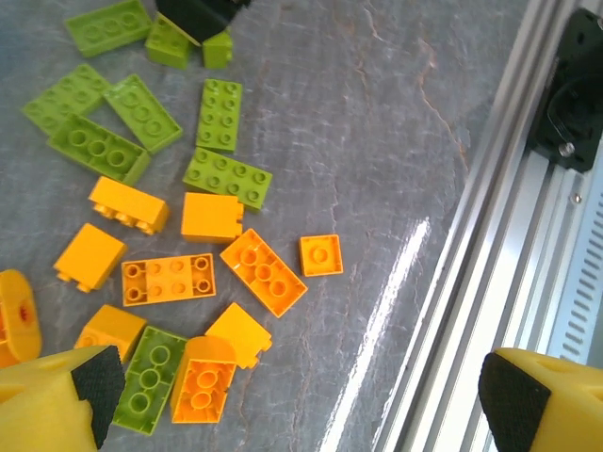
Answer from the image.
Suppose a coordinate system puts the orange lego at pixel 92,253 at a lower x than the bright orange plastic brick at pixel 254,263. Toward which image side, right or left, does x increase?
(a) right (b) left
(a) right
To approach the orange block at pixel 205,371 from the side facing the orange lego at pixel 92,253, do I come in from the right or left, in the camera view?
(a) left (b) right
(a) left
